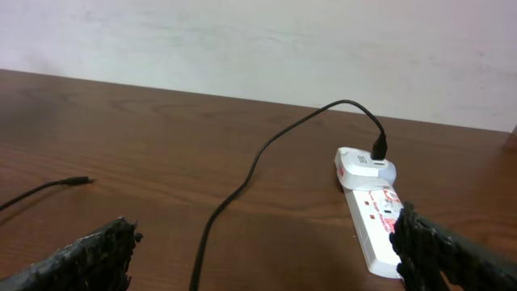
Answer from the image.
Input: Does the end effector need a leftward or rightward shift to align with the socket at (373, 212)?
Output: Should be right.
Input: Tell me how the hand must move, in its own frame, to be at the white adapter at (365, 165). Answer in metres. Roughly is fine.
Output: Move the gripper 0.14 metres to the right, 0.09 metres down and 0.22 metres forward.
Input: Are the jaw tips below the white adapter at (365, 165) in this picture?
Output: Yes.
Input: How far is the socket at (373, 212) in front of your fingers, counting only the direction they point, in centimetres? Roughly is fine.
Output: 17 centimetres or so.
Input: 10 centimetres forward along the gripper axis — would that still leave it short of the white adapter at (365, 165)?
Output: Yes
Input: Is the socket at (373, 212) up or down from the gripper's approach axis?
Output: In the tool frame, the vertical direction toward the socket at (373, 212) is down.
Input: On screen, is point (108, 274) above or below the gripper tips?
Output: Point (108, 274) appears below the gripper tips in the photo.
